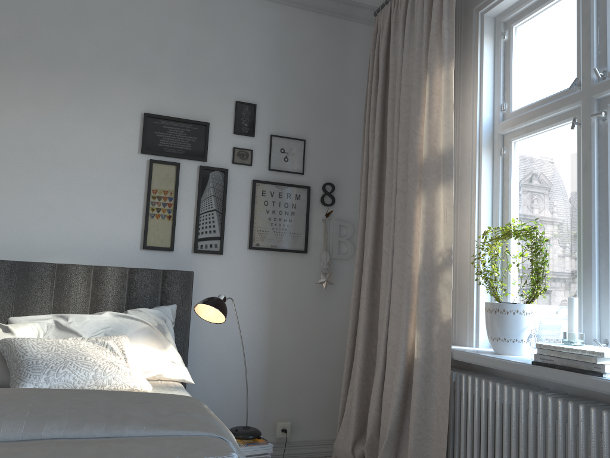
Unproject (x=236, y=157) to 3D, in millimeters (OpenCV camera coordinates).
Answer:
(-404, -482, 3125)

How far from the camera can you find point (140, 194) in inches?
115

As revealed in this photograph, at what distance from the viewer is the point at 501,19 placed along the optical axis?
8.35 feet

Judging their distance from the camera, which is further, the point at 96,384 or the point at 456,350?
the point at 456,350

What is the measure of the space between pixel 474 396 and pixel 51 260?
2.16 metres

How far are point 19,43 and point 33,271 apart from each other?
1212mm

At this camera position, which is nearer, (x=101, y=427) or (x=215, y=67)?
(x=101, y=427)

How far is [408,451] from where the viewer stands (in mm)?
2372

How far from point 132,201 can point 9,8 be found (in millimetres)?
1175

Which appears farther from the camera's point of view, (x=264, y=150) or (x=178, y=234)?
(x=264, y=150)

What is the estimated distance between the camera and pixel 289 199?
10.5 ft

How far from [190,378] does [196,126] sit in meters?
1.43

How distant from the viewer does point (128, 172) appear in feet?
9.55

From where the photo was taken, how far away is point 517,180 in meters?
2.43

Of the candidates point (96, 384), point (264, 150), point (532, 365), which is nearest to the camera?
point (532, 365)

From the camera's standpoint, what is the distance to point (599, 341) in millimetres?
1925

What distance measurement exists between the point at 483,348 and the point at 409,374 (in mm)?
355

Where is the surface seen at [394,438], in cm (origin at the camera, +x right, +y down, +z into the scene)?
(41, 92, 243)

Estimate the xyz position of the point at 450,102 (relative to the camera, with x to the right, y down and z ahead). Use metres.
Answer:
(0.66, -0.61, 2.38)

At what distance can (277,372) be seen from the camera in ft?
10.2

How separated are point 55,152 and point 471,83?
2.16 meters

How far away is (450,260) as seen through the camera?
2309 mm

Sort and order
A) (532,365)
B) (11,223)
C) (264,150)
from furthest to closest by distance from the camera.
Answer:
(264,150), (11,223), (532,365)
